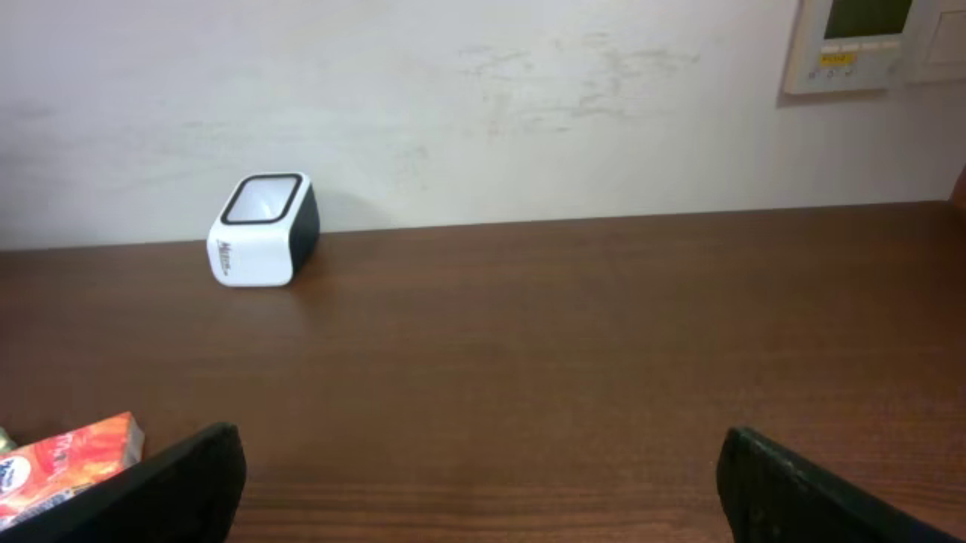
how far till the fingertips are even with the orange snack packet at (x=52, y=468)
(a) 13.6 cm (b) 22.6 cm
=> (a) 13.6 cm
From the wrist cam's point of view, where is the orange snack packet at (x=52, y=468) relative to the gripper's aim, horizontally and vertically?
(a) 25.0 cm left and 15.2 cm down (b) 25.0 cm left and 15.2 cm up (c) 25.0 cm right and 15.2 cm down (d) 25.0 cm right and 15.2 cm up
=> (a) 25.0 cm left and 15.2 cm down
